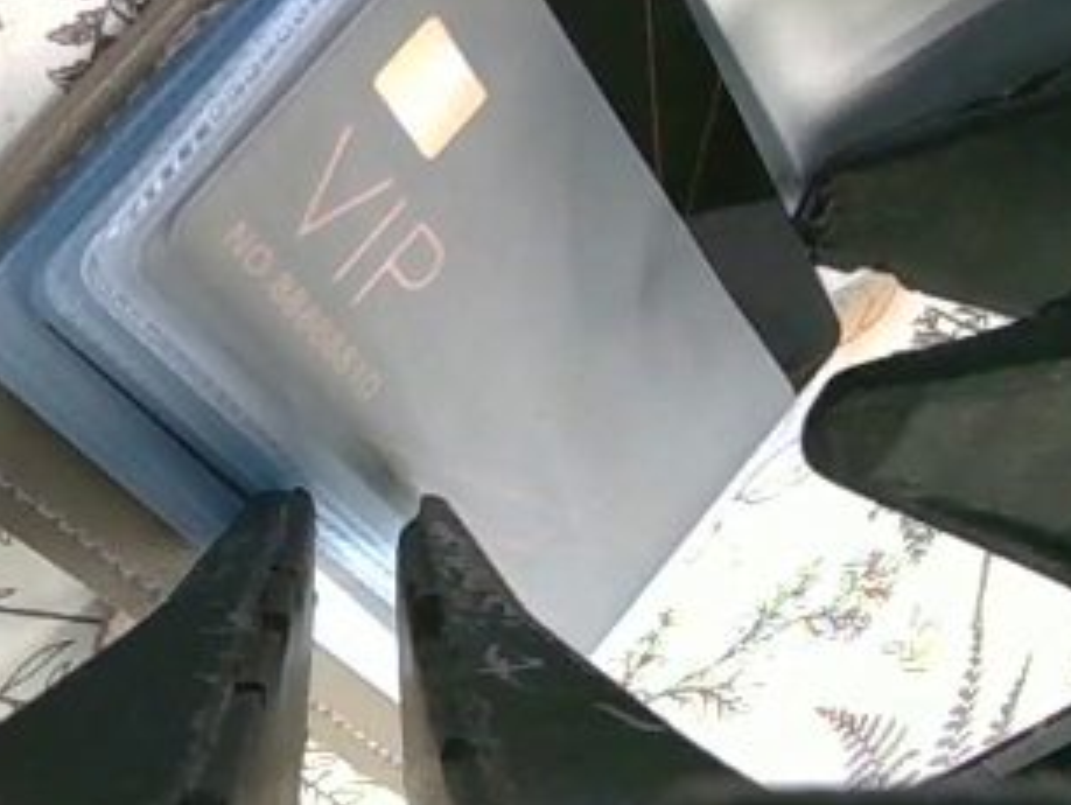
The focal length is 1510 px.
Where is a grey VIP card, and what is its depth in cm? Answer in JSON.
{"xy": [439, 267], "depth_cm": 14.2}
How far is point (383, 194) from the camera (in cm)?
13.6
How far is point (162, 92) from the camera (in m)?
0.13
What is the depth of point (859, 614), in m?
0.24
